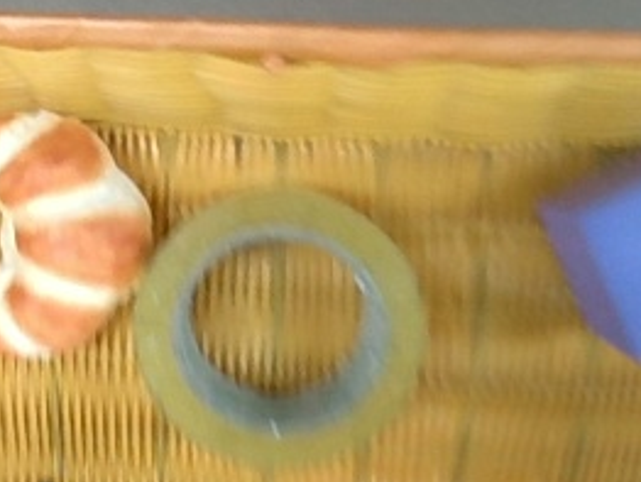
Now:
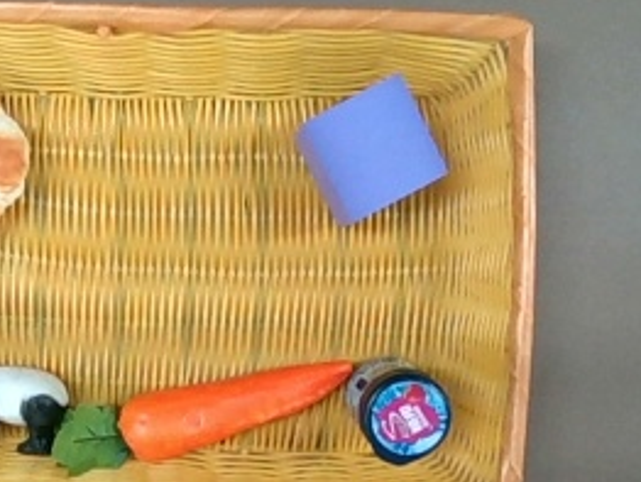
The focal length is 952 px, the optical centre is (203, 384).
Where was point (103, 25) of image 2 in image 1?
[274, 54]
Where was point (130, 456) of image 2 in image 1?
out of view
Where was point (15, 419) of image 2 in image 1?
out of view
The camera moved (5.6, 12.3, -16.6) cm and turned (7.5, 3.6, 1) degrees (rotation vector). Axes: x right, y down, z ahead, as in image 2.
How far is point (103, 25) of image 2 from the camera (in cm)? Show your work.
Same point in image 1: (274, 54)
Lens distortion: small
With the camera's turn undone = (274, 54) rotated by (-7.5, -3.6, -1) degrees = (208, 188)
Parallax in y = 188 − 25 = 163 px
Pixels from centre = 188 − 384 = -196 px
Depth = (focal length × move down − pixels from centre × move ahead) ÷ parallax = (952 × 12.3 − (-196) × (-16.6)) ÷ 163 = (11709.6 − 3253.6) ÷ 163 = 8456 ÷ 163 = 51.9 cm
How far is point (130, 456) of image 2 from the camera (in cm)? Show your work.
Same point in image 1: out of view, so can't triangulate
Estimated depth ≈ 57.3 cm
